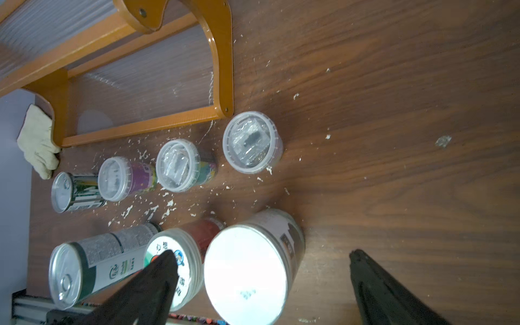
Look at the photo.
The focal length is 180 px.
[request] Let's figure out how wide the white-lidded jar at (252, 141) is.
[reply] roughly 6.9 cm
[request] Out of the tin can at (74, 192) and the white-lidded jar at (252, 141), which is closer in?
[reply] The white-lidded jar, it seems.
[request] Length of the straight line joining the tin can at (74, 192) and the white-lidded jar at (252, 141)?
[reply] My estimate is 39.0 cm.
